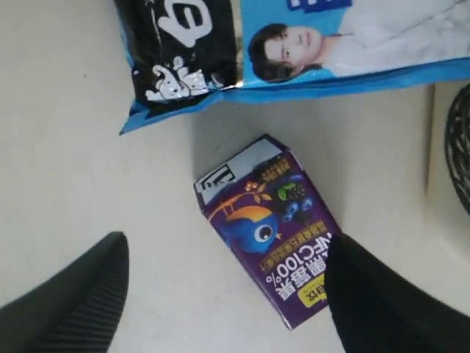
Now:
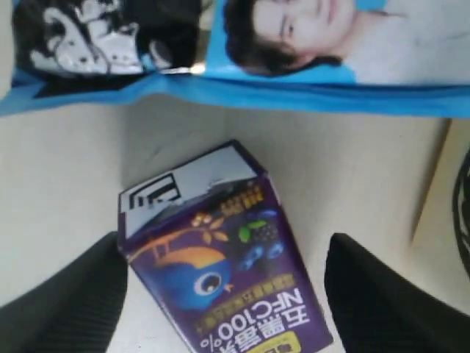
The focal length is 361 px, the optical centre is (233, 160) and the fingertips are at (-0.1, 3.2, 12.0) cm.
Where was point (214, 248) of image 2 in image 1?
[263, 206]
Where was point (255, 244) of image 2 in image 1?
[291, 201]
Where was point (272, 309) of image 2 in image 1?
[314, 252]
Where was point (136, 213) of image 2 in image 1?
[208, 191]
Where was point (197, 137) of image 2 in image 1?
[241, 136]
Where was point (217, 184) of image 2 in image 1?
[257, 164]
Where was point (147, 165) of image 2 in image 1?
[209, 161]
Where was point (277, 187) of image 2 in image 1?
[300, 159]
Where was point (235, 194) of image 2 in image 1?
[270, 165]
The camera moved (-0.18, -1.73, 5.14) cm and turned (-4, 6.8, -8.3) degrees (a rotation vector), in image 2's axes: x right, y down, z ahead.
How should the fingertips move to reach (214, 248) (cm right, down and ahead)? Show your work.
In image 1: (263, 206)
Lens distortion: small
Corrected for the turn = (263, 206) rotated by (4, -6.8, 8.3) degrees = (215, 181)
Shift in y = 181 − 248 = -67 px
Pixels from centre = 181 − 160 = 21 px
Depth = (focal length × move down − pixels from centre × move ahead) ÷ shift = (361 × (-1.73) − 21 × 5.14) ÷ (-67) = (-624.53 − 107.94) ÷ (-67) = -732.47 ÷ (-67) = 10.9 cm
Right of the camera = (x − centre x) × depth ÷ focal length = (214 − 233) × 10.9 ÷ 361 = -0.6 cm
Down from the camera = (y − centre y) × depth ÷ focal length = (248 − 160) × 10.9 ÷ 361 = 2.7 cm
From the fingertips = (right, down, depth) − fingertips = (-0.6, 2.7, 10.9) − (-0.1, 3.2, 12.0) = (-0.5, -0.5, -1.1) cm
Between the fingers? yes
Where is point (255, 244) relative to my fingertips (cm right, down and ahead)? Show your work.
In image 1: (291, 201)
Lens distortion: small
Corrected for the turn = (291, 201) rotated by (4, -6.8, 8.3) degrees = (243, 180)
Shift in y = 180 − 244 = -64 px
Pixels from centre = 180 − 160 = 20 px
Depth = (focal length × move down − pixels from centre × move ahead) ÷ shift = (361 × (-1.73) − 20 × 5.14) ÷ (-64) = (-624.53 − 102.8) ÷ (-64) = -727.33 ÷ (-64) = 11.4 cm
Right of the camera = (x − centre x) × depth ÷ focal length = (255 − 233) × 11.4 ÷ 361 = 0.7 cm
Down from the camera = (y − centre y) × depth ÷ focal length = (244 − 160) × 11.4 ÷ 361 = 2.7 cm
From the fingertips = (right, down, depth) − fingertips = (0.7, 2.7, 11.4) − (-0.1, 3.2, 12.0) = (0.8, -0.5, -0.6) cm
Between the fingers? yes
